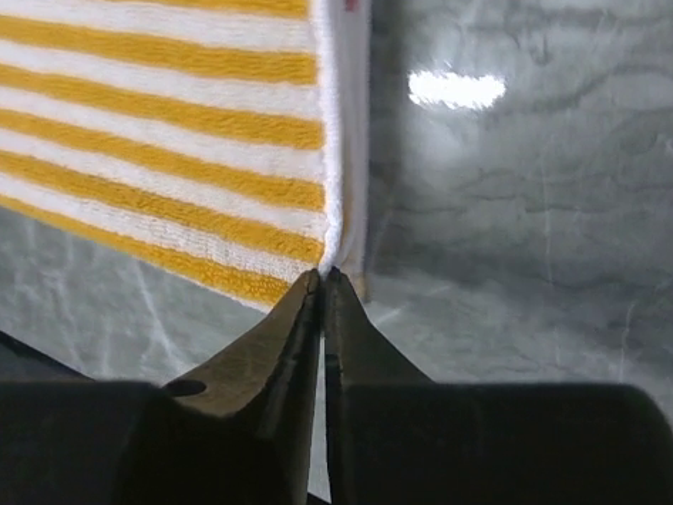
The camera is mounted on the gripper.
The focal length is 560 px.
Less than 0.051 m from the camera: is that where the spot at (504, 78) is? no
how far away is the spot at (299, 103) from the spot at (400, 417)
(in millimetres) 123 mm
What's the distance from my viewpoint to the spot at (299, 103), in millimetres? 145 mm
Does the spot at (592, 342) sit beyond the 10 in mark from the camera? no
